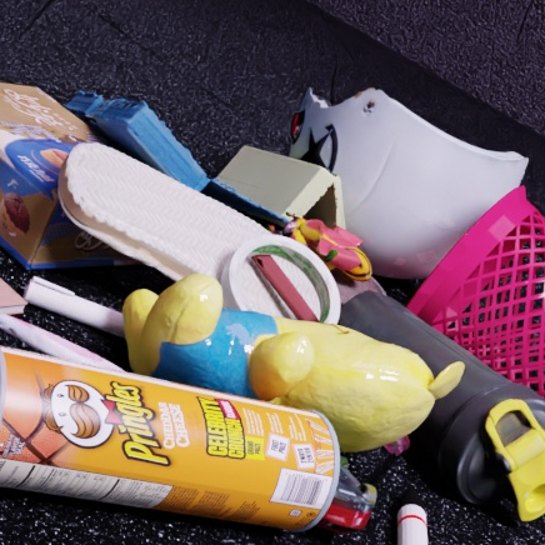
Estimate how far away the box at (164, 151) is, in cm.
105.6
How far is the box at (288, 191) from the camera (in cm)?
114.2
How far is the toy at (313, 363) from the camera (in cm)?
77.2
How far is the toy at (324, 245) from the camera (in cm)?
101.4
